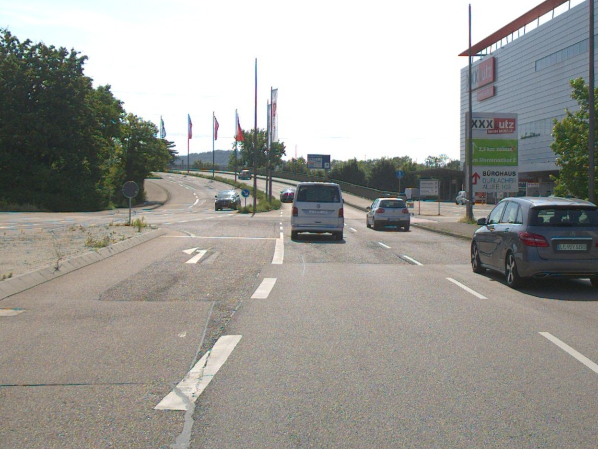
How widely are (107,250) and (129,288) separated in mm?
6396

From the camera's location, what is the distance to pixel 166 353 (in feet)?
25.0

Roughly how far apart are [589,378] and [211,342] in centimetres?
377

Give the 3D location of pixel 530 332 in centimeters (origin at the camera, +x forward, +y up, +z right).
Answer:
(853, -116, 259)

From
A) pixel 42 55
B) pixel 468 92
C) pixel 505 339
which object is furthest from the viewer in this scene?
pixel 42 55

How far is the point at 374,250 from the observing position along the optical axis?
21.0 m

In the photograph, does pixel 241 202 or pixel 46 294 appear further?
pixel 241 202

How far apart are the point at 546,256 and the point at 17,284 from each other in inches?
319

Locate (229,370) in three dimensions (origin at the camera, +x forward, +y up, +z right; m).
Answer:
(6.80, -1.20, -0.59)

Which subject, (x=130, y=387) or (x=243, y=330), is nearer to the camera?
(x=130, y=387)

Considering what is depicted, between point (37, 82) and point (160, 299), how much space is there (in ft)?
205

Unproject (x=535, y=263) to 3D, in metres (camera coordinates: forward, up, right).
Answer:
(12.26, -0.60, 3.82)

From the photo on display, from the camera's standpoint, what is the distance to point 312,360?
7148 mm

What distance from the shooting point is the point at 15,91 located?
6825 cm

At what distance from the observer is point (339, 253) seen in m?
20.0

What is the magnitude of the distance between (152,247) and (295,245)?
4.05 m

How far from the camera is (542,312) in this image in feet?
32.6

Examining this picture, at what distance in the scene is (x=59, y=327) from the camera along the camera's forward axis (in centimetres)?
876

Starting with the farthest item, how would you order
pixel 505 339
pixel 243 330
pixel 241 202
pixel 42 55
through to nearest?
1. pixel 42 55
2. pixel 241 202
3. pixel 243 330
4. pixel 505 339

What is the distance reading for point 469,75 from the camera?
4039 cm

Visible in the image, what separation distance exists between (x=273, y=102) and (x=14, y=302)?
6867cm

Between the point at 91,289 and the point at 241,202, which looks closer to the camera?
the point at 91,289

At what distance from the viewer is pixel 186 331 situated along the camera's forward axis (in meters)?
8.75
